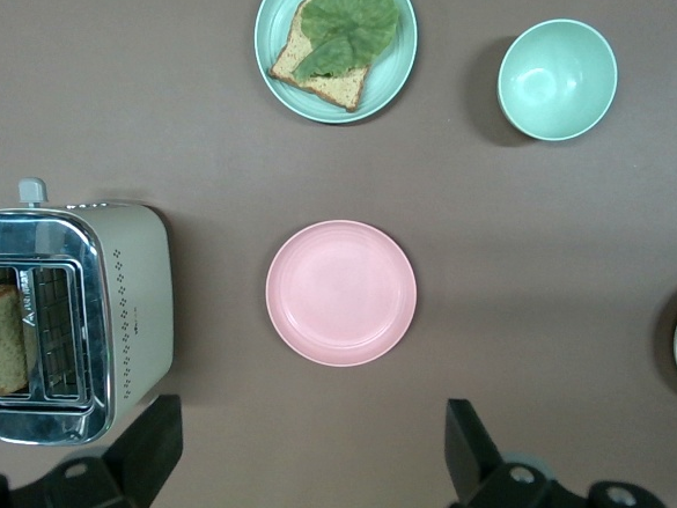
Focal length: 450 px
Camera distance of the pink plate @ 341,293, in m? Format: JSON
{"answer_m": 0.615}

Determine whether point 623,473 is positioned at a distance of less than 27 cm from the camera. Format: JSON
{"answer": false}

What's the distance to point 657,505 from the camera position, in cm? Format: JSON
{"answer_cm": 9.5}

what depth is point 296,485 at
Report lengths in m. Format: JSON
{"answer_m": 0.662}

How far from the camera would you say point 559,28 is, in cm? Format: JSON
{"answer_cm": 51.3}

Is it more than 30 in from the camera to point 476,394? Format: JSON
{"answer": false}

